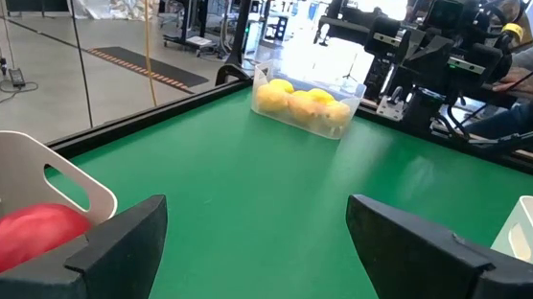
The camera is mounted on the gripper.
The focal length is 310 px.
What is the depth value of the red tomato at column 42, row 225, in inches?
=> ~7.2 in
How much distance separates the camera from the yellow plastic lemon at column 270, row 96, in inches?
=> ~22.2 in
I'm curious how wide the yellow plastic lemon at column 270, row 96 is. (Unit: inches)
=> ~2.2 in
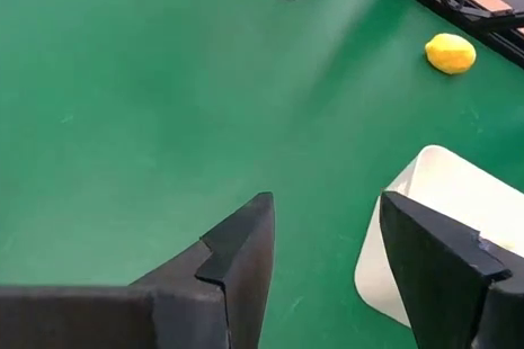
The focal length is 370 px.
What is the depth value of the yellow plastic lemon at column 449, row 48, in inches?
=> ~19.6 in
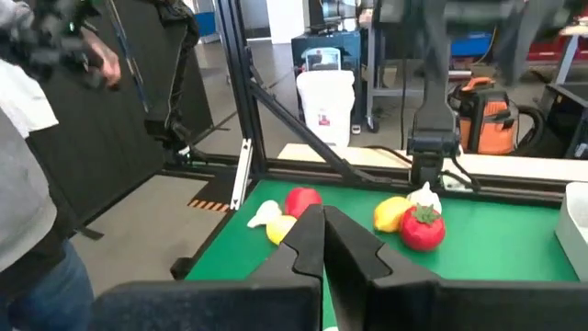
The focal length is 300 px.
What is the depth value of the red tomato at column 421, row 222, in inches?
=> ~17.8 in
